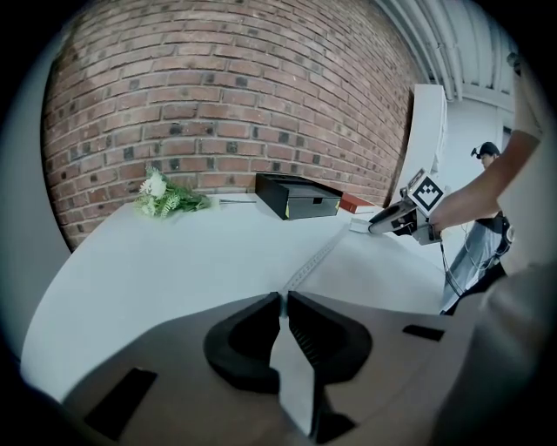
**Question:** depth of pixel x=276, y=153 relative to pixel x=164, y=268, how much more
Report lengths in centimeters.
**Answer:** roughly 33.0 centimeters

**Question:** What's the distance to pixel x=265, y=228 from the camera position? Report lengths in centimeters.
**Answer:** roughly 28.4 centimeters

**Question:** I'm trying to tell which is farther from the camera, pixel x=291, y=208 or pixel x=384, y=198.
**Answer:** pixel x=384, y=198

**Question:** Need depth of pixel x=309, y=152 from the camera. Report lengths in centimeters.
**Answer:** roughly 53.1 centimeters

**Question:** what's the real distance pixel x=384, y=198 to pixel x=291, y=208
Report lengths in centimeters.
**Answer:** roughly 121.3 centimeters

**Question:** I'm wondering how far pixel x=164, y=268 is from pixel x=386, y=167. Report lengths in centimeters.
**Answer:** roughly 134.8 centimeters

